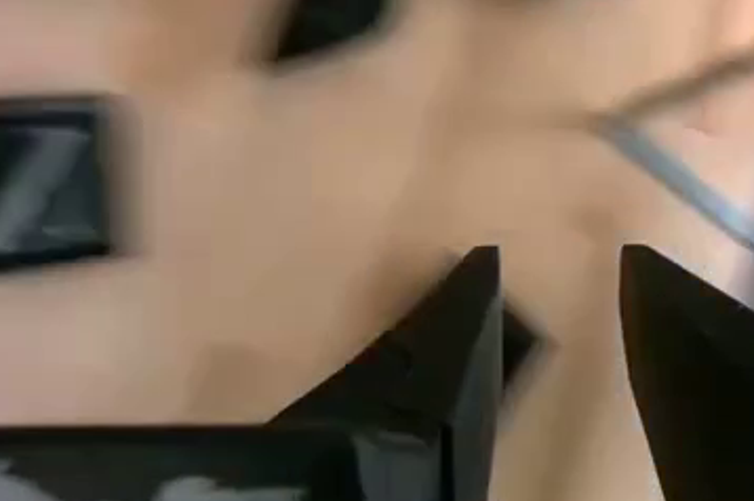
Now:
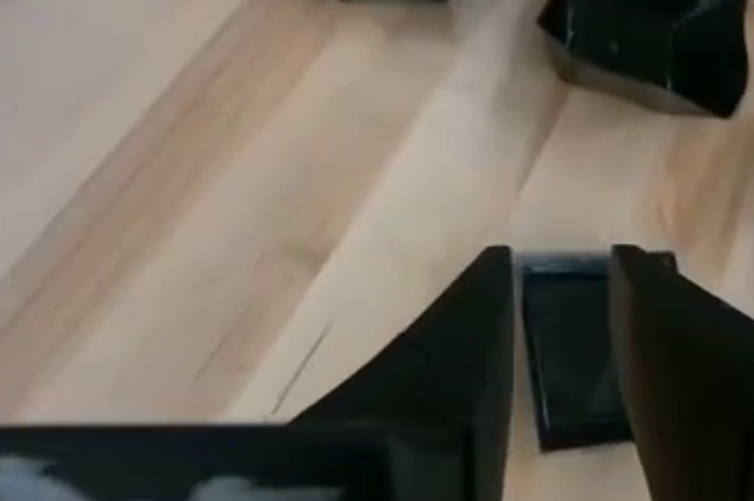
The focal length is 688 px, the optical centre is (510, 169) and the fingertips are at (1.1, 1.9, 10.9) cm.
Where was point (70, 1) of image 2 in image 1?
out of view
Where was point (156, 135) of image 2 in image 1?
out of view
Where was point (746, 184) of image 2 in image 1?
[224, 18]
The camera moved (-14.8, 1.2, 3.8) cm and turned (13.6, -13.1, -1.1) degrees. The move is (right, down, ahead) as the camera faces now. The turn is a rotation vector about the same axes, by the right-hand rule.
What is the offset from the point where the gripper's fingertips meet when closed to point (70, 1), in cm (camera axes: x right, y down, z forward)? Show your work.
Same point in image 1: out of view, so can't triangulate
Depth by eye ≈ 23.2 cm
Right of the camera ≈ -15.0 cm
Down from the camera ≈ -5.7 cm
From the fingertips = (right, down, depth) − fingertips = (-15.0, -5.7, 23.2) − (1.1, 1.9, 10.9) = (-16.1, -7.6, 12.3) cm
Would the fingertips close on that exact spot? no
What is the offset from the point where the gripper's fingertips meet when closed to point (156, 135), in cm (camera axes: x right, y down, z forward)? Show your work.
Same point in image 1: out of view, so can't triangulate
Depth by eye ≈ 22.5 cm
Right of the camera = (x − centre x) × depth ÷ focal length = (156 − 510) × 22.5 ÷ 688 = -11.6 cm
Down from the camera = (y − centre y) × depth ÷ focal length = (135 − 169) × 22.5 ÷ 688 = -1.1 cm
From the fingertips = (right, down, depth) − fingertips = (-11.6, -1.1, 22.5) − (1.1, 1.9, 10.9) = (-12.7, -3.0, 11.6) cm
Would the fingertips close on that exact spot? no
